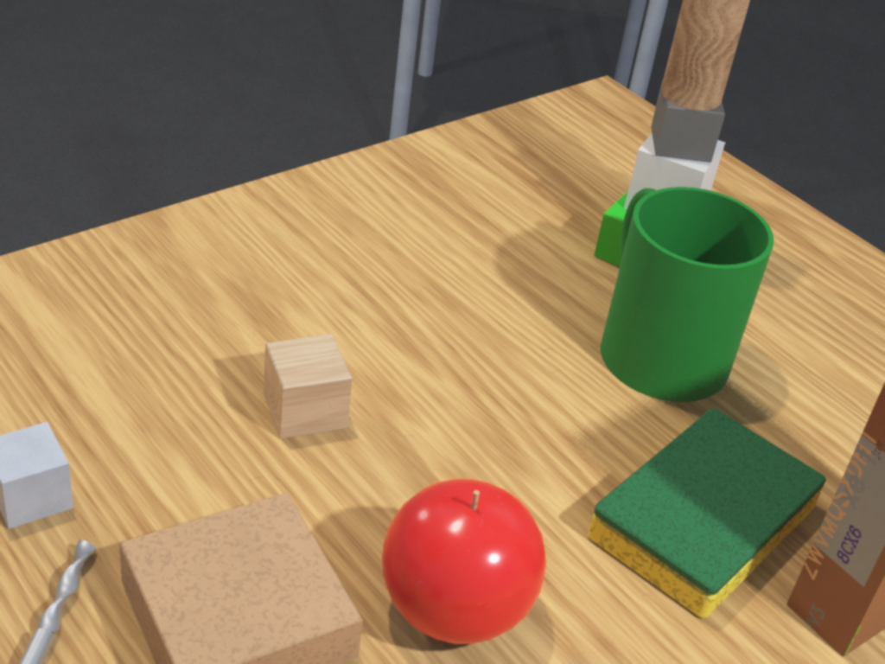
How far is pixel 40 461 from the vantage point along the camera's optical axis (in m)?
0.617

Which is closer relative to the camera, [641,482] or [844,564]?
[844,564]

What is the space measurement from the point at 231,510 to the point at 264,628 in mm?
71

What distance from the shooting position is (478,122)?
3.221 feet

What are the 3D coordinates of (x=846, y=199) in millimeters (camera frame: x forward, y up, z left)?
(2344, 242, -737)

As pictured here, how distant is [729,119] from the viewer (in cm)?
252.9

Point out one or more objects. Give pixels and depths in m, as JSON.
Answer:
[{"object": "mug", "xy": [680, 299], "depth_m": 0.709}, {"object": "block", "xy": [307, 386], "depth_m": 0.674}]

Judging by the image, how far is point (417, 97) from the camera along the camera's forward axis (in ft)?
8.055

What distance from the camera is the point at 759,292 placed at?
33.46 inches

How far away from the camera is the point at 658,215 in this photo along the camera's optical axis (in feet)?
2.488

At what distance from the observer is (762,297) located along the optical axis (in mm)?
846

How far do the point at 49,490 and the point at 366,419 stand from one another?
176 mm

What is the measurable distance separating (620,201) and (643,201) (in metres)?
0.115

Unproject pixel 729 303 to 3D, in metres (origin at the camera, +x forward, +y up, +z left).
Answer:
(0.712, 0.016, -0.159)

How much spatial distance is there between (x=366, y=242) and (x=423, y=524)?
31.1 cm

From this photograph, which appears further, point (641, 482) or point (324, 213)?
point (324, 213)

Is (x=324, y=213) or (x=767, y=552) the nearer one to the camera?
(x=767, y=552)

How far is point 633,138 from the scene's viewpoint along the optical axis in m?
0.990
